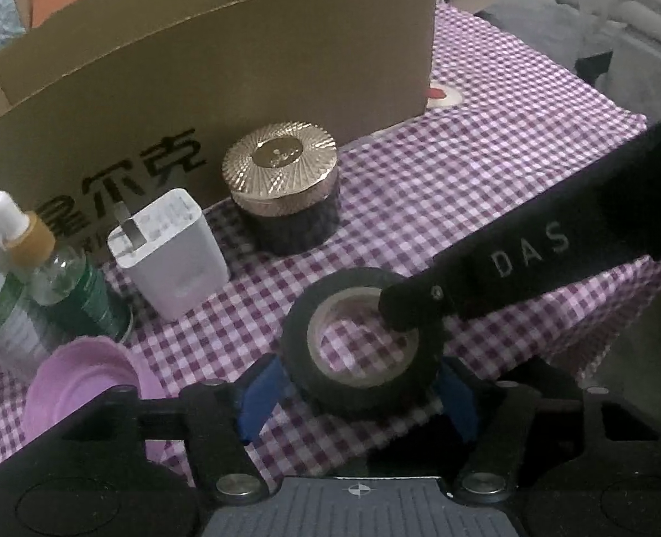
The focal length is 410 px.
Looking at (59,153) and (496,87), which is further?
(496,87)

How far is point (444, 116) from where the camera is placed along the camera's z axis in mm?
262

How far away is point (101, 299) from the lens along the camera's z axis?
0.541 feet

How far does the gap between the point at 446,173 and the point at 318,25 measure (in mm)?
111

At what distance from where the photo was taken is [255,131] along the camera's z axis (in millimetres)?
201

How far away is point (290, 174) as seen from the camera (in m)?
0.18

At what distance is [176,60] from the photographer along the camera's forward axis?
0.16 meters

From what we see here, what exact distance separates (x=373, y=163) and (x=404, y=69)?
6.2 cm

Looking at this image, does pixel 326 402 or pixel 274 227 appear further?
pixel 274 227

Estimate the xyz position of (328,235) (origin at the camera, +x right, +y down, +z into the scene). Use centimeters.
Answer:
(-0.1, -1.7, 20.8)

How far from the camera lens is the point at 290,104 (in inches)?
8.20

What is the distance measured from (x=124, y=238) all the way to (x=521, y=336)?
177 mm

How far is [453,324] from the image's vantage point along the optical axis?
0.17 m

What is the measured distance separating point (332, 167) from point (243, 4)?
86 mm

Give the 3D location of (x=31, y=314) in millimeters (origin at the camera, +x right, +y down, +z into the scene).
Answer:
(-134, 20, 148)

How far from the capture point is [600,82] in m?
0.53

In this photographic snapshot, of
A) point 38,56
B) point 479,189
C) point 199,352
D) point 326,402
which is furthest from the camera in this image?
point 38,56

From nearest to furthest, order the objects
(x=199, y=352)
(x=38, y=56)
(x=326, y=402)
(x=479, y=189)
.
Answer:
(x=326, y=402) → (x=199, y=352) → (x=479, y=189) → (x=38, y=56)

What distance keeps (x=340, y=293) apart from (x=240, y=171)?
72 millimetres

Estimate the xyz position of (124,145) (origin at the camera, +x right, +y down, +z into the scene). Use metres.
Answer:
(-0.099, -0.057, 0.174)

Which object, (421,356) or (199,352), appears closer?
(421,356)

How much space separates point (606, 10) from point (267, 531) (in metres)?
0.73

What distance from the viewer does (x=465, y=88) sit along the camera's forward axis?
28.5 cm
